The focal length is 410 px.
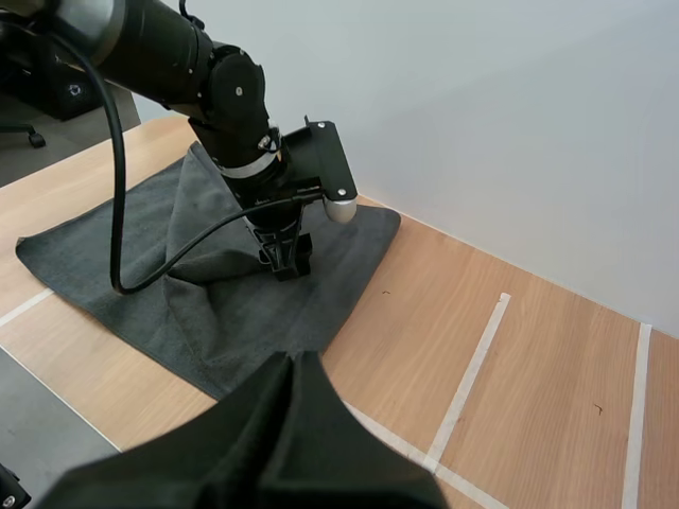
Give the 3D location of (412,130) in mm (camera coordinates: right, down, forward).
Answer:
(89, -162, 521)

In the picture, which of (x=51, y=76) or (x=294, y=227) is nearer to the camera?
(x=294, y=227)

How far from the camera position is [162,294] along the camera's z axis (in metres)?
0.467

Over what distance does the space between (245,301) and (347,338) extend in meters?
0.125

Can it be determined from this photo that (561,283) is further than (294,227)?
Yes

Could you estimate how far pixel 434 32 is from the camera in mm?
433

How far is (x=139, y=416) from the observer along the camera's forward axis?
0.373 metres

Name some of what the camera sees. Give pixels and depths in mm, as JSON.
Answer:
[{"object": "towel", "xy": [245, 308], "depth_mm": 466}]

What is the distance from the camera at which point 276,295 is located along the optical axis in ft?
1.586

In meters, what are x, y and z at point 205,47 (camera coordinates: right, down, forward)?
(-0.096, -0.148, 0.285)

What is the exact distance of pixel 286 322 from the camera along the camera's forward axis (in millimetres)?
457

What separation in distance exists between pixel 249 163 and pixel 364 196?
12.16 inches

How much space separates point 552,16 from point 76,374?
55.9cm

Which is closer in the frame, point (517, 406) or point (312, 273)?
point (517, 406)

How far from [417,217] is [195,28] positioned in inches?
15.59

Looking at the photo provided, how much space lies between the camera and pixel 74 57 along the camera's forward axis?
23.9 centimetres

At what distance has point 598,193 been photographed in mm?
442

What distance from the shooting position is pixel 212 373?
0.408 m
